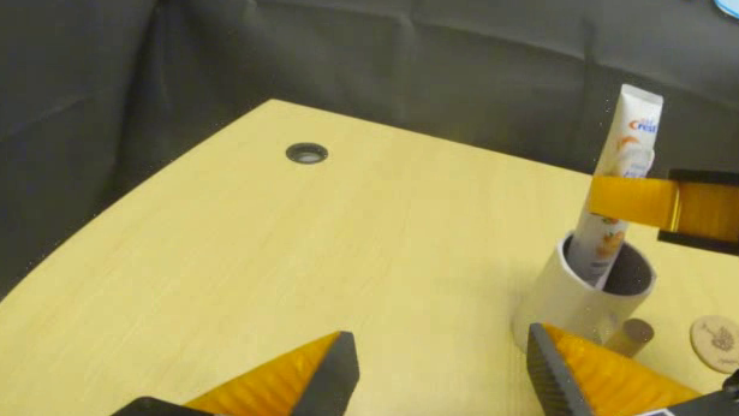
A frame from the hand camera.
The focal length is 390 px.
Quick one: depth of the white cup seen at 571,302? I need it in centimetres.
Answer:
23.1 cm
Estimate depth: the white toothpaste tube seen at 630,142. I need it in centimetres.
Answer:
18.3 cm
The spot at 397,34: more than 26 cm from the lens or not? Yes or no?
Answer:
yes
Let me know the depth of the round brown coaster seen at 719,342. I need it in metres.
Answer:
0.259 m
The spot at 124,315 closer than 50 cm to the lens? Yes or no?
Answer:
yes
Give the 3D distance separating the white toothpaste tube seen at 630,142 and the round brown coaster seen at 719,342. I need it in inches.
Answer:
12.4 in
